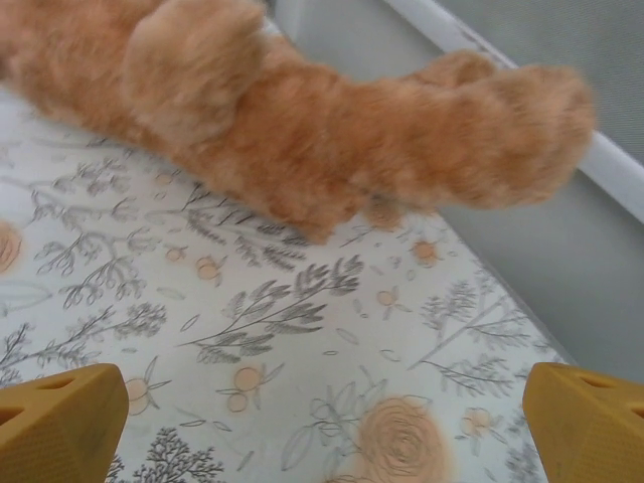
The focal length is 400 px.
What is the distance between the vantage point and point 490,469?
0.608 feet

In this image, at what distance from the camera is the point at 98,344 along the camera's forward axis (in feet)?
0.570

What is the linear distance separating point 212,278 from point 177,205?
0.053 m

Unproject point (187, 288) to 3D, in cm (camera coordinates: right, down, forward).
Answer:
(-6.8, 2.4, 20.0)

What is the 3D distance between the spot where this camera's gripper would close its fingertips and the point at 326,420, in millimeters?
99

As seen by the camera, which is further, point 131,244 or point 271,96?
point 131,244

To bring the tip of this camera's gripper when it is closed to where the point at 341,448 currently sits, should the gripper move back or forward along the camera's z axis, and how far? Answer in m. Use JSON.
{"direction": "forward", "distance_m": 0.081}

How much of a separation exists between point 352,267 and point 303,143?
0.274ft

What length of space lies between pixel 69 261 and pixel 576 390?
0.209 metres

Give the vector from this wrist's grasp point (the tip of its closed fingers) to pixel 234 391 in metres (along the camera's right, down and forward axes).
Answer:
(-0.040, 0.033, 0.083)

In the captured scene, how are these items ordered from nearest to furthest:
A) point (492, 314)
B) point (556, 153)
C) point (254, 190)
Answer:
point (556, 153)
point (254, 190)
point (492, 314)

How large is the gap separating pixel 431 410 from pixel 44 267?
200 mm

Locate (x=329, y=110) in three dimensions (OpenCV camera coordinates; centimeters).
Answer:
(0.3, -6.0, 18.3)

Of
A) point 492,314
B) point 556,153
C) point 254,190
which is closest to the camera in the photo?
point 556,153

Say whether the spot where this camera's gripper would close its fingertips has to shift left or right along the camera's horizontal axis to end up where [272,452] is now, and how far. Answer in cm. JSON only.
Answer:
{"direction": "left", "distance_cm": 2.2}

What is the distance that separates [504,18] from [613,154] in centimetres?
14.0

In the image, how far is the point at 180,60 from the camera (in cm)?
12.5

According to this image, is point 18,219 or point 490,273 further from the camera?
point 490,273

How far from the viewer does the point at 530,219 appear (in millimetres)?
285

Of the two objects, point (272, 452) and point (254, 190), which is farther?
point (254, 190)

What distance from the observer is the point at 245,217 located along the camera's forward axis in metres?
0.236

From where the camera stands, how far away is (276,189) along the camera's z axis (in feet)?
0.632

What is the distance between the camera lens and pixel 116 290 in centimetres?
19.0

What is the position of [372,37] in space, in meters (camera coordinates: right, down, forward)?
(0.051, -0.208, 0.403)

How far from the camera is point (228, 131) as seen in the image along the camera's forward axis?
0.175 m

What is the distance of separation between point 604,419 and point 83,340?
0.187 metres

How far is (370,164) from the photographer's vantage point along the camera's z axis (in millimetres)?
187
